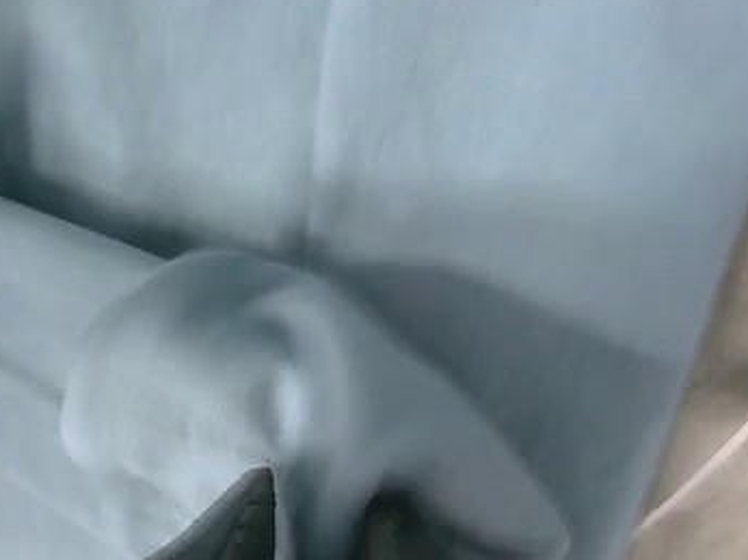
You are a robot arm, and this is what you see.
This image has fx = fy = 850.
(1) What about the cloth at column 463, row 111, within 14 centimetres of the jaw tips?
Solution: Yes
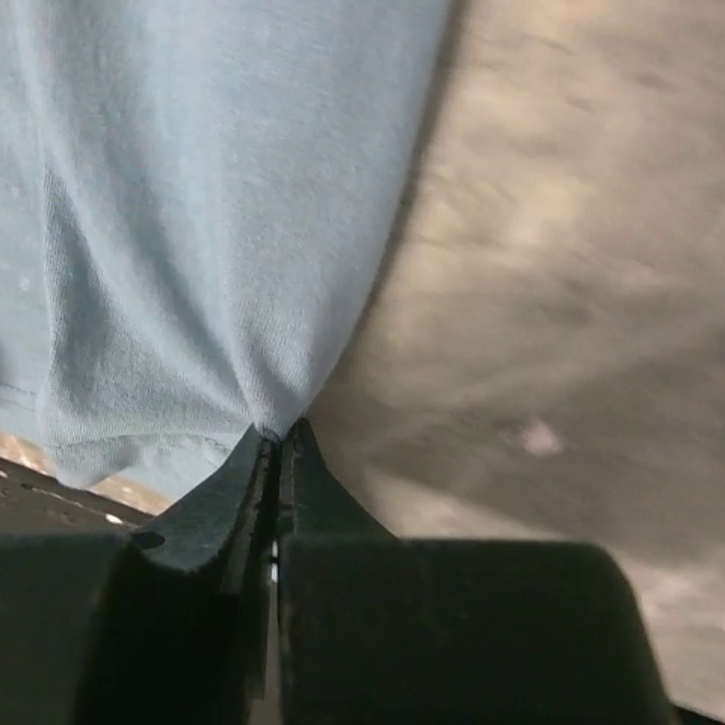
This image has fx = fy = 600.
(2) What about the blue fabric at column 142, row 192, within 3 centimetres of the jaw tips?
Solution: No
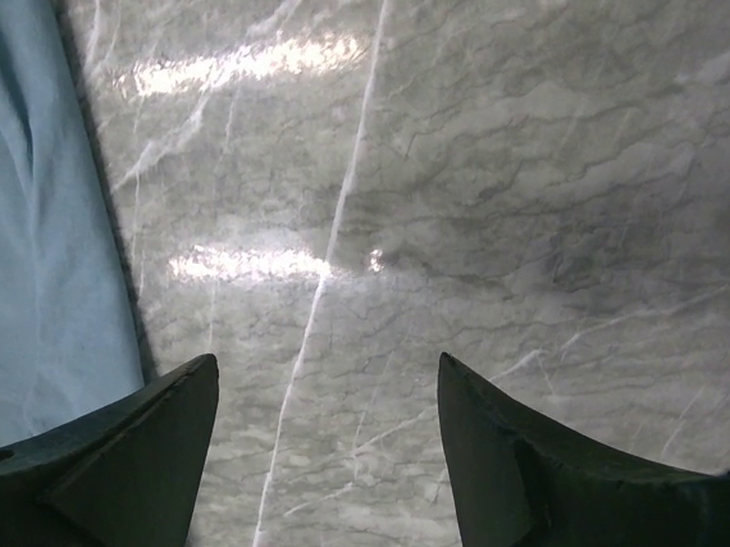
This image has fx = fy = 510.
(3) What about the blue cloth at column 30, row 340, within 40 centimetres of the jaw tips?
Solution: Yes
